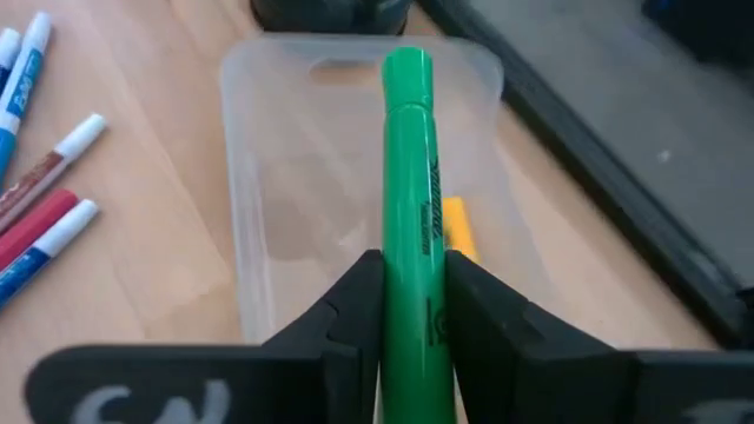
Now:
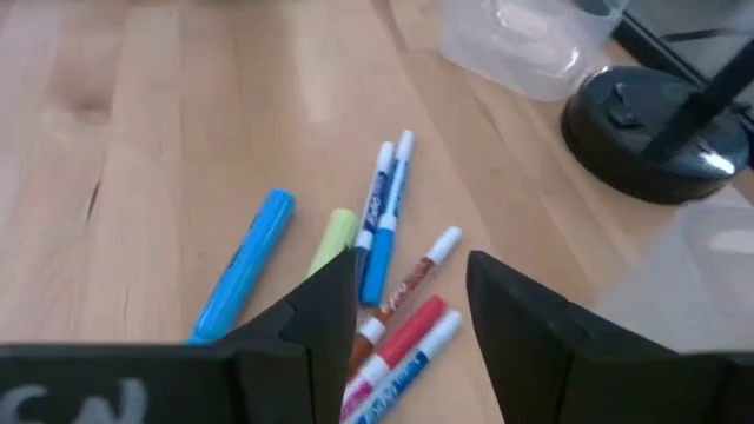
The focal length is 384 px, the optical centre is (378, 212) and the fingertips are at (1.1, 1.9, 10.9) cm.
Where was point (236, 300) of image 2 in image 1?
out of view
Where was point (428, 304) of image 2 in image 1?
[53, 200]
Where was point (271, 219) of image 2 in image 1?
out of view
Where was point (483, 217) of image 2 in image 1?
[142, 100]
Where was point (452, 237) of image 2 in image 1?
[93, 126]
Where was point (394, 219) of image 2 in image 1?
[9, 116]
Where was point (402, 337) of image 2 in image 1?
[12, 238]
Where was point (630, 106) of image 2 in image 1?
out of view
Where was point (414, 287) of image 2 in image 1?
[32, 185]
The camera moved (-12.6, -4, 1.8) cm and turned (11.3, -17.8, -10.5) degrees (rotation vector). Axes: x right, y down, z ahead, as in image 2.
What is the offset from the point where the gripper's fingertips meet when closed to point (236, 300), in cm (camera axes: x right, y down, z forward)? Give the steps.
In image 1: out of view, so can't triangulate
Depth by eye ≈ 20.1 cm
Right of the camera = (x - centre x) × depth / focal length = (236 - 378) × 20.1 / 384 = -7.4 cm
Down from the camera = (y - centre y) × depth / focal length = (300 - 212) × 20.1 / 384 = 4.6 cm
From the fingertips = (right, down, depth) - fingertips = (-7.4, 4.6, 20.1) - (1.1, 1.9, 10.9) = (-8.5, 2.7, 9.2) cm
Is that point where the fingertips would close? no
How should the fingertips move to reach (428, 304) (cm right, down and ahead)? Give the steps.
In image 1: (53, 200)
Lens distortion: small
Without the rotation = (53, 200) rotated by (-11.3, 17.8, 10.5) degrees = (219, 232)
Shift in x = 219 - 428 = -209 px
Pixels from centre = 219 - 378 = -159 px
Depth = (focal length × move right - pixels from centre × move ahead) / shift = (384 × (-12.6) - (-159) × 1.8) / (-209) = (-4838.4 - (-286.2)) / (-209) = -4552.2 / (-209) = 21.8 cm
Right of the camera = (x - centre x) × depth / focal length = (428 - 378) × 21.8 / 384 = 2.8 cm
Down from the camera = (y - centre y) × depth / focal length = (304 - 212) × 21.8 / 384 = 5.2 cm
From the fingertips = (right, down, depth) - fingertips = (2.8, 5.2, 21.8) - (1.1, 1.9, 10.9) = (1.7, 3.3, 10.9) cm
Is that point where the fingertips would close? no
